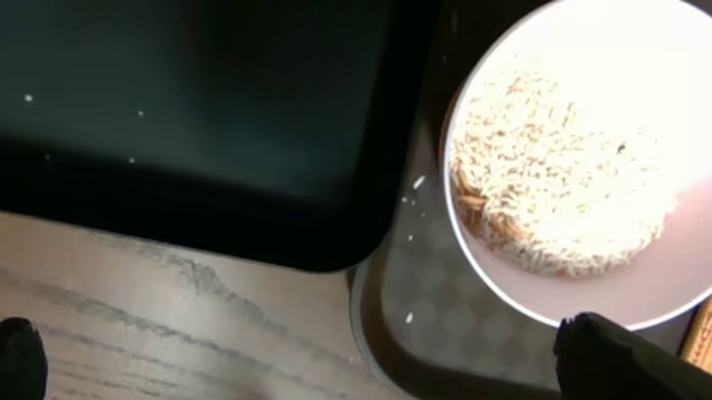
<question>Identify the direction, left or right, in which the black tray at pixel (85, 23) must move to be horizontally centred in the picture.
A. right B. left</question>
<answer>A</answer>
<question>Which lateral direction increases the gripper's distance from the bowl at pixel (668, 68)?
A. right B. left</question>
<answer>B</answer>
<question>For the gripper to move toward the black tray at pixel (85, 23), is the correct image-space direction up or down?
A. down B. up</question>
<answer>B</answer>
